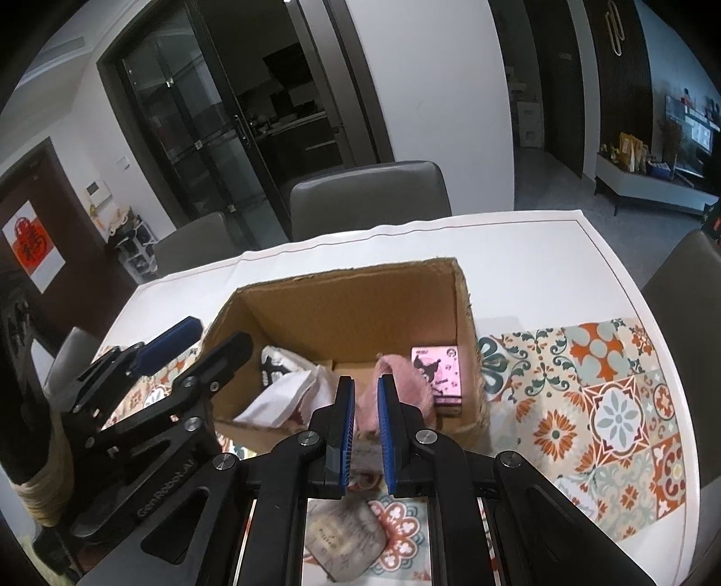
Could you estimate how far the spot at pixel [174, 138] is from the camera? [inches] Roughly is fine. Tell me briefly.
Estimated at 47 inches.
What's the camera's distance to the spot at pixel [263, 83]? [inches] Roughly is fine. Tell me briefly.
Close to 95 inches.
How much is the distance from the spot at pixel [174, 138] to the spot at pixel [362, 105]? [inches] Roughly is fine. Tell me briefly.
Around 48 inches.
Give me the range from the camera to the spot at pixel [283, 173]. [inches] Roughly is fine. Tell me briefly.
That's 121 inches.
